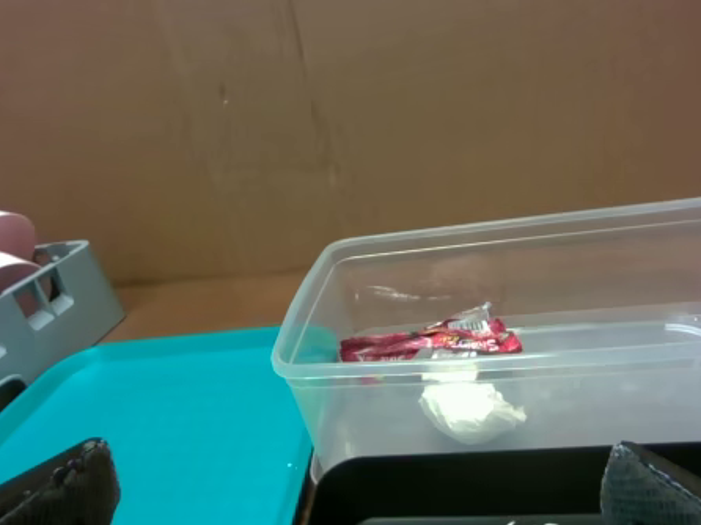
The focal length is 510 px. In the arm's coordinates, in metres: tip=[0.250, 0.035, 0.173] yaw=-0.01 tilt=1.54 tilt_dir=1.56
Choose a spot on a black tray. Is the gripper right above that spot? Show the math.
Black tray: pixel (398, 503)
Where the gripper would land: below the picture
Gap right in the picture ≈ -0.007 m
Gap up in the picture ≈ 0.139 m
Picture right, in the arm's axes = (cos(yaw), sin(yaw)) = (cos(-0.01), sin(-0.01)) = (1.000, -0.010)
Picture up, in the arm's axes = (-sin(yaw), cos(yaw)) = (0.010, 1.000)
Move = gap right × picture right + gap up × picture up = -0.007 × (1.000, -0.010) + 0.139 × (0.010, 1.000) = (-0.006, 0.139) m
Goal = tip + move = (0.250, 0.035) + (-0.006, 0.139) = (0.244, 0.174) m
Length of the move = √((-0.006)² + 0.139²) = 0.139 m
Lined up (within 0.02 m)? 0.139 ≥ 0.02, so no
